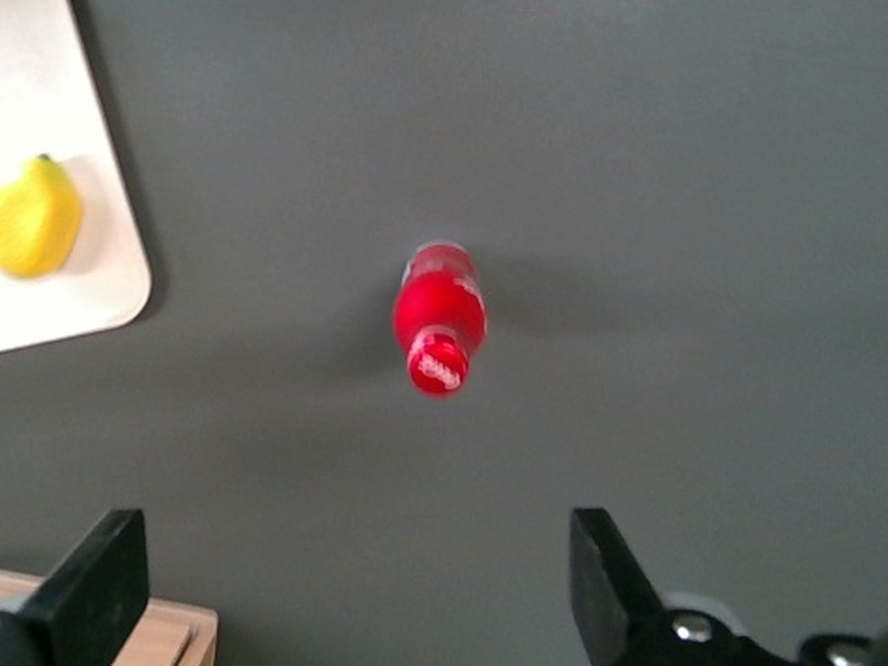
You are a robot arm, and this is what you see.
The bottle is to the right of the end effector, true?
yep
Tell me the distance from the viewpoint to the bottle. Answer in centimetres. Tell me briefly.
In this image, the depth of the bottle is roughly 36.9cm.
